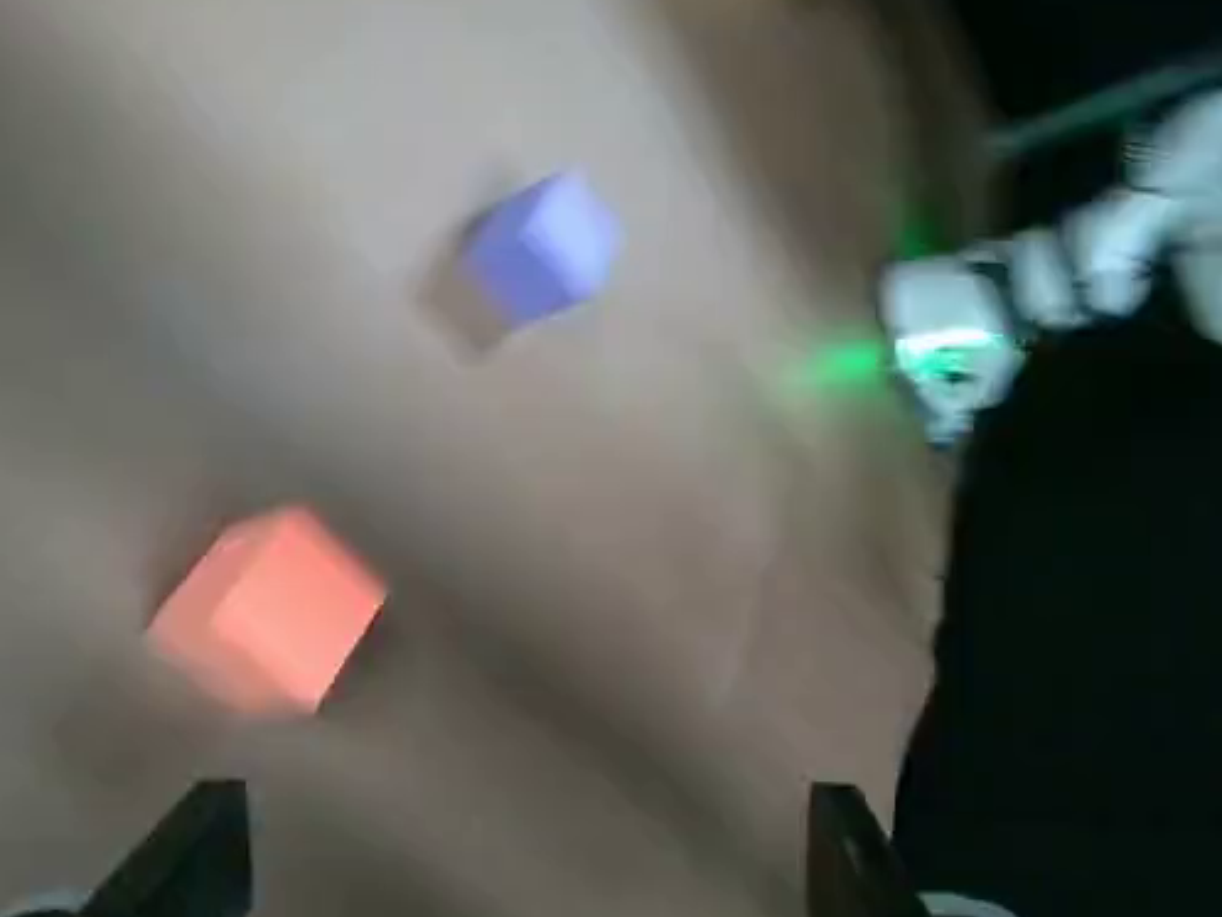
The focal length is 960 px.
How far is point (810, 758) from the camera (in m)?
0.81
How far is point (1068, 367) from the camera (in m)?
1.14
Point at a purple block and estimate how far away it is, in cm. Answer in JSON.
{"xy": [539, 254], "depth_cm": 47.3}
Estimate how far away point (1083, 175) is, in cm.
144.4
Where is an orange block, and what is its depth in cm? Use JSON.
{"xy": [266, 623], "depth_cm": 39.1}
